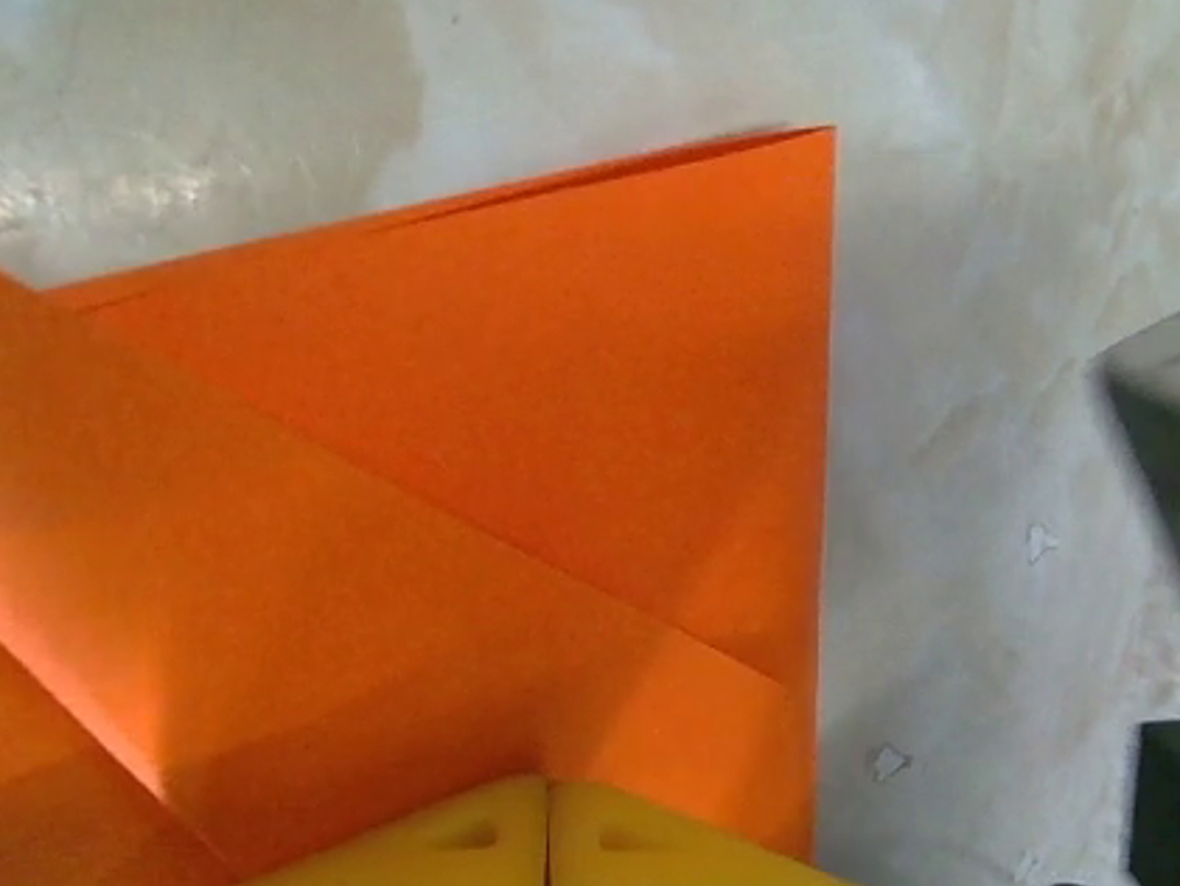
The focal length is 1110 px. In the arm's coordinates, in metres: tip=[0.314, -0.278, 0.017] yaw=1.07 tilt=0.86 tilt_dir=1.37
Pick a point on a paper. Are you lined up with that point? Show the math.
Paper: pixel (449, 455)
Where the gripper would land if lowered vertically: (518, 819)
Offset right in the image ≈ -0.010 m
Offset up in the image ≈ 0.035 m
Image right, in the arm's axes = (cos(yaw), sin(yaw)) = (cos(1.07), sin(1.07)) = (0.480, 0.877)
Image up, in the arm's axes = (-sin(yaw), cos(yaw)) = (-0.877, 0.480)
Move = offset right × image right + offset up × image up = -0.010 × (0.480, 0.877) + 0.035 × (-0.877, 0.480) = (-0.035, 0.008) m
New position = tip + move = (0.314, -0.278) + (-0.035, 0.008) = (0.279, -0.270) m
Distance to move = √((-0.035)² + 0.008²) = 0.036 m
Lined up (within 0.02 m)? 0.036 ≥ 0.02, so no
